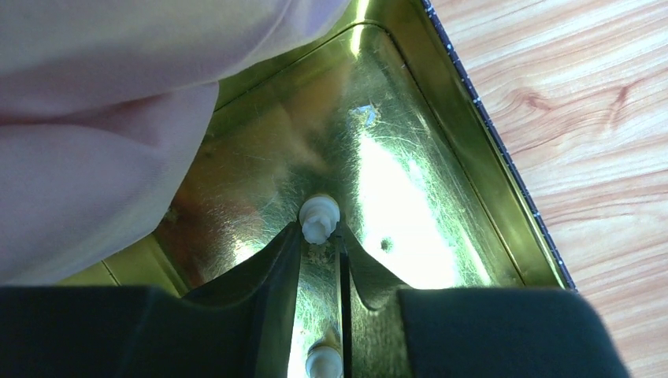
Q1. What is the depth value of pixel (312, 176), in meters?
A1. 0.155 m.

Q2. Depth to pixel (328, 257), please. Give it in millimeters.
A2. 159 mm.

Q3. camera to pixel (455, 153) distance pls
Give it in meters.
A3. 0.150 m.

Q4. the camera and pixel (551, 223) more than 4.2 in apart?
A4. Yes.

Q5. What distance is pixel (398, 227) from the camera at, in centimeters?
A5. 15.7 cm.

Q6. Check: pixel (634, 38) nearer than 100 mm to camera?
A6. No.

